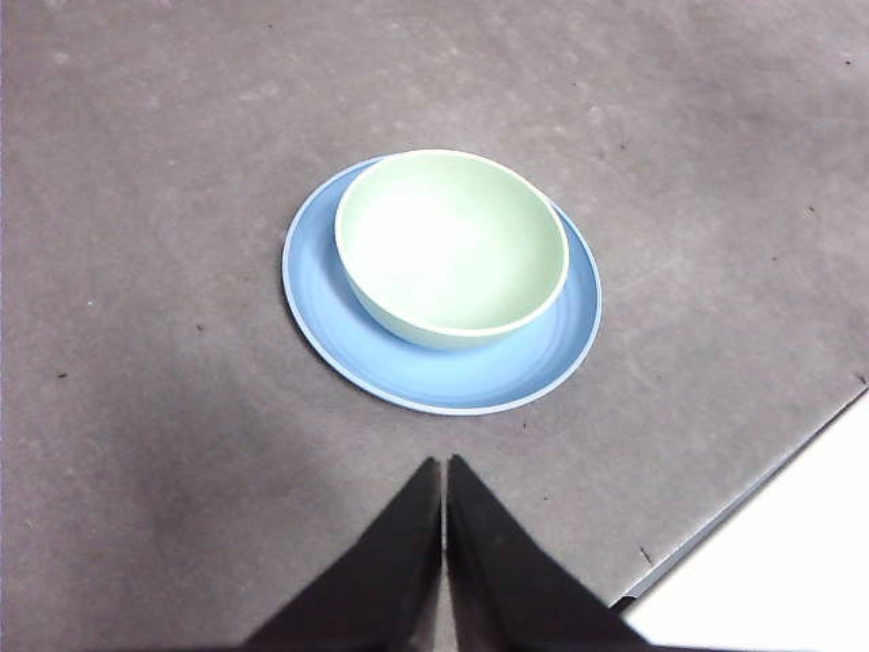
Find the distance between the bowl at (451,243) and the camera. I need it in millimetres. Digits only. 424
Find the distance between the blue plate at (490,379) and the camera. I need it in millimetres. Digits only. 371
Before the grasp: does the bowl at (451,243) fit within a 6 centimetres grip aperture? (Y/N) N
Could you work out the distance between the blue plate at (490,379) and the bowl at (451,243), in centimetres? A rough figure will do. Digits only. 11
